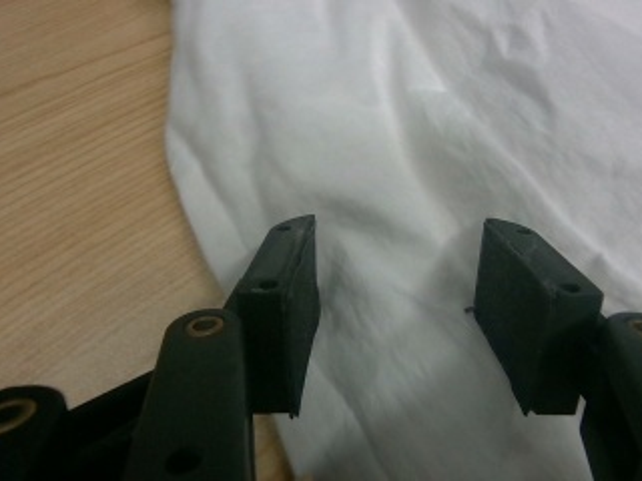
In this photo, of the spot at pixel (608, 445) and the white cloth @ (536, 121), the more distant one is the white cloth @ (536, 121).
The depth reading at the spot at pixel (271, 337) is 0.076 m.
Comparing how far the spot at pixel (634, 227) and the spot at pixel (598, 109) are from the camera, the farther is the spot at pixel (598, 109).
